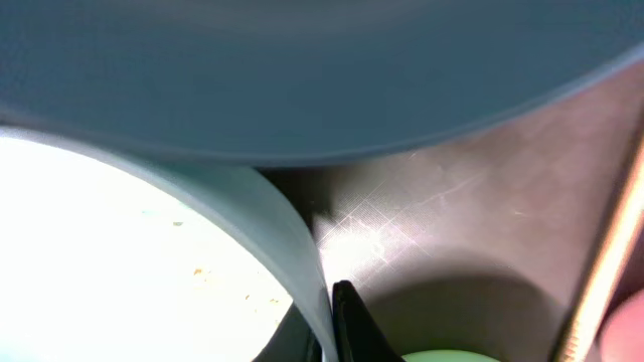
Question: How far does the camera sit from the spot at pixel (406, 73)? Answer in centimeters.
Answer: I'd estimate 6.7 centimeters.

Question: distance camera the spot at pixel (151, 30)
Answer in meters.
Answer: Roughly 0.068 meters from the viewpoint.

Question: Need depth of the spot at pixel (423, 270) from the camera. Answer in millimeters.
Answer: 121 millimeters.

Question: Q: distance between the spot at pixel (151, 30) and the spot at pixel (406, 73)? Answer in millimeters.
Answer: Somewhere around 54 millimeters.

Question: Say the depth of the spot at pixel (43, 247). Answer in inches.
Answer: 3.9 inches, roughly.

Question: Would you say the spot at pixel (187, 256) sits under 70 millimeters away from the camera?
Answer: No.

